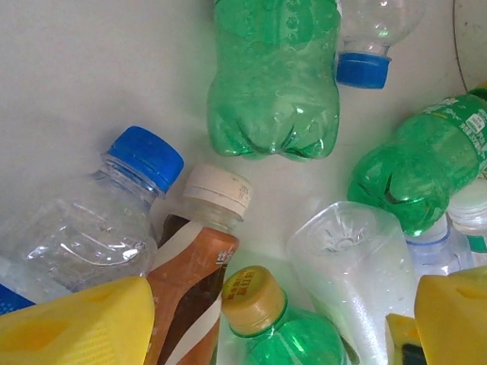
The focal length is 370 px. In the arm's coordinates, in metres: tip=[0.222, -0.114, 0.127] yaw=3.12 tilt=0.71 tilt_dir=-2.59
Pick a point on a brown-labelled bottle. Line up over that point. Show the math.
Brown-labelled bottle: at (196, 281)
Where the gripper would land: (167, 222)
Gap right in the image ≈ 0.006 m
Gap up in the image ≈ -0.023 m
Image right, in the arm's axes = (cos(yaw), sin(yaw)) = (cos(3.12), sin(3.12)) = (-1.000, 0.022)
Image up, in the arm's axes = (-sin(yaw), cos(yaw)) = (-0.022, -1.000)
Move = gap right * image right + gap up * image up = 0.006 * (-1.000, 0.022) + (-0.023) * (-0.022, -1.000) = (-0.005, 0.023) m
Goal = tip + move = (0.222, -0.114) + (-0.005, 0.023) = (0.217, -0.091) m
Distance to move = sqrt((-0.005)^2 + 0.023^2) = 0.024 m
Lined up before the move (within 0.02 m)? 0.024 >= 0.02, so no
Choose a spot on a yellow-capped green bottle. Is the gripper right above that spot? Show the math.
Yellow-capped green bottle: at (291, 347)
Where the gripper would land: (167, 222)
Gap right in the image ≈ 0.051 m
Gap up in the image ≈ -0.066 m
Image right, in the arm's axes = (cos(yaw), sin(yaw)) = (cos(3.12), sin(3.12)) = (-1.000, 0.022)
Image up, in the arm's axes = (-sin(yaw), cos(yaw)) = (-0.022, -1.000)
Move = gap right * image right + gap up * image up = 0.051 * (-1.000, 0.022) + (-0.066) * (-0.022, -1.000) = (-0.050, 0.067) m
Goal = tip + move = (0.222, -0.114) + (-0.050, 0.067) = (0.172, -0.047) m
Distance to move = sqrt((-0.050)^2 + 0.067^2) = 0.084 m
Lined up (within 0.02 m)? 0.084 >= 0.02, so no
